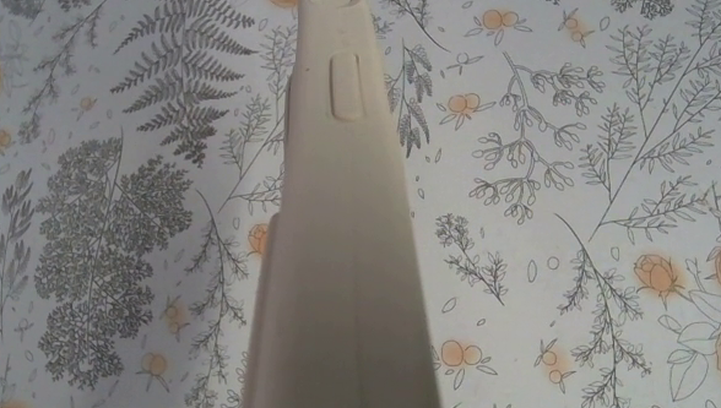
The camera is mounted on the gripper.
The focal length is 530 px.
By my estimate, the surface at 632,12 is 31 centimeters from the camera.
By my estimate, the surface at 614,83 is 30 centimeters from the camera.
By my estimate, the surface at 248,232 is 30 centimeters from the camera.
By my estimate, the surface at 82,286 is 31 centimeters from the camera.
By my estimate, the surface at 536,309 is 27 centimeters from the camera.
By my estimate, the surface at 74,322 is 30 centimeters from the camera.
From where the picture was taken, the surface at 511,342 is about 27 centimeters away.
The surface at 248,232 lies at a distance from the surface at 511,342 of about 15 centimeters.
